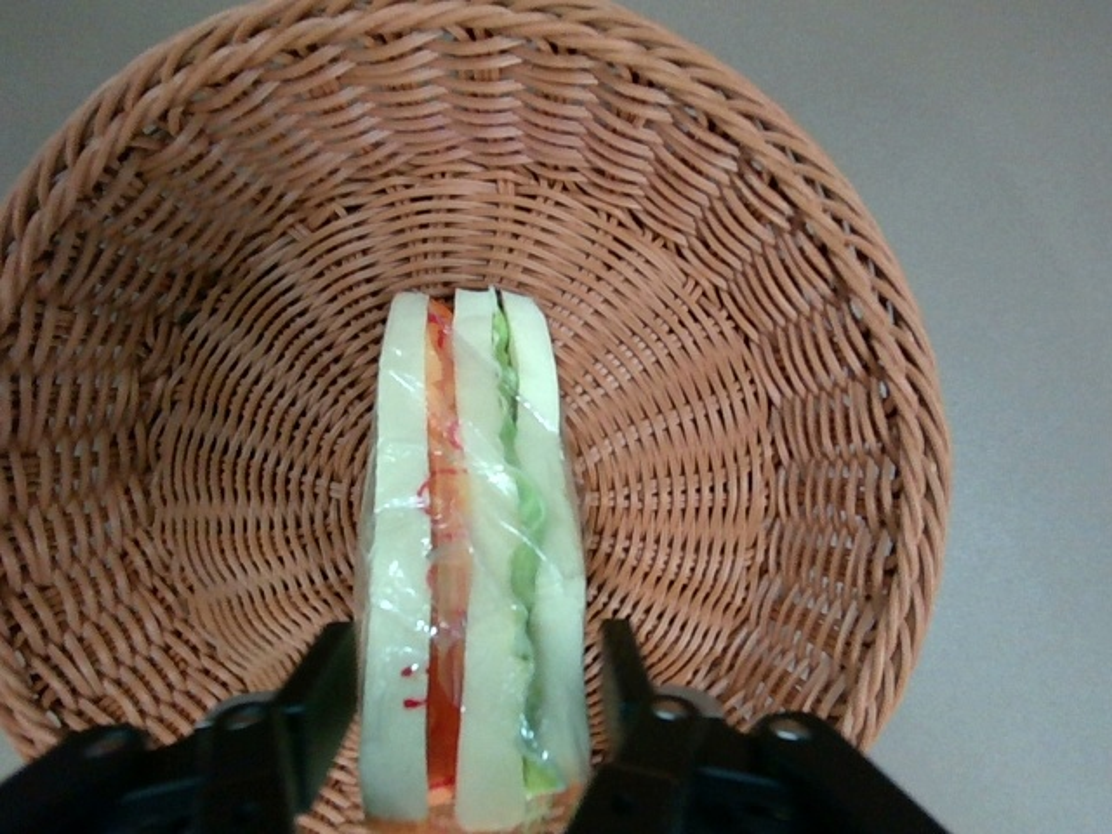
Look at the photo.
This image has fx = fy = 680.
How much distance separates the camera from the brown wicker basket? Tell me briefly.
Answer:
0.221 m.
